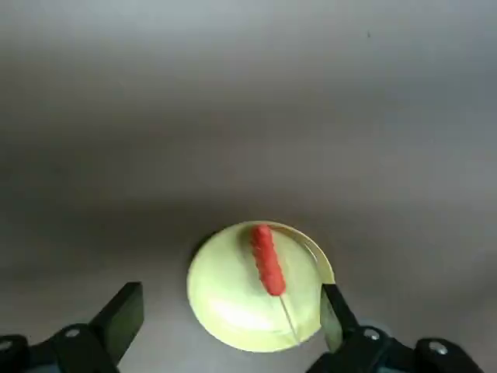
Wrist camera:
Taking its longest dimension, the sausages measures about 9 cm.
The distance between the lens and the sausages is 36 cm.
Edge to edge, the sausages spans 3 cm.
